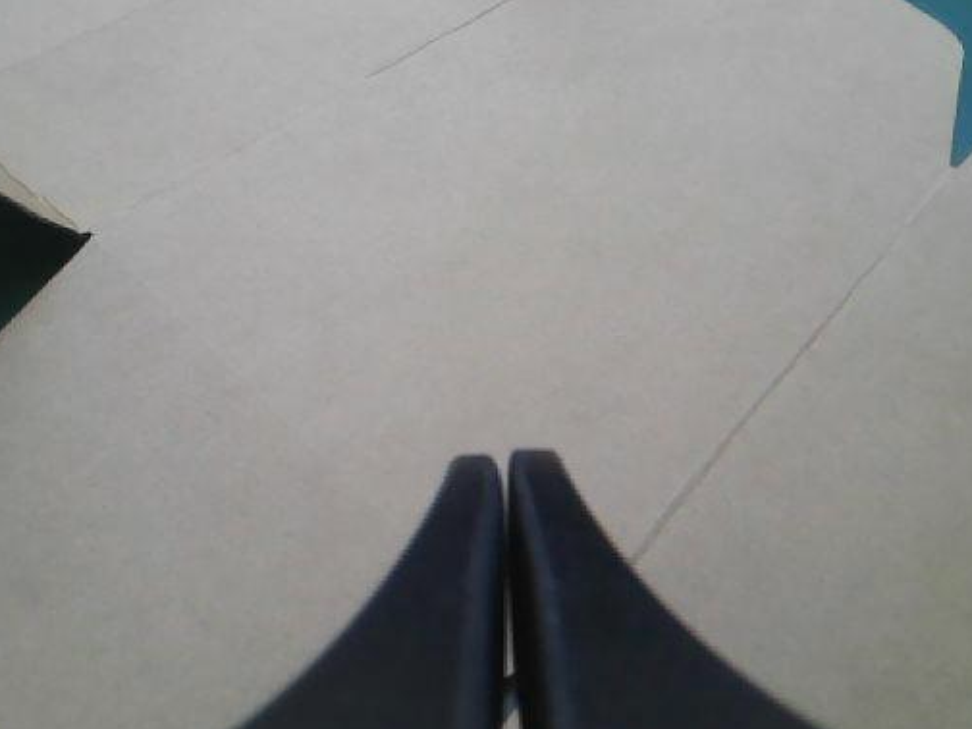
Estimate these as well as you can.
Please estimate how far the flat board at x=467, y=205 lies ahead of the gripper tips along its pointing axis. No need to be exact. Approx. 23 centimeters.
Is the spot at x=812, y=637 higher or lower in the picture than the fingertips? The spot at x=812, y=637 is lower in the picture.
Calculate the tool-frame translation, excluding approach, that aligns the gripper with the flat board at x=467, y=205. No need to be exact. 1 centimeter left, 3 centimeters down.
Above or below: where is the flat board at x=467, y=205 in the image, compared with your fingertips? In the image, the flat board at x=467, y=205 is above the fingertips.
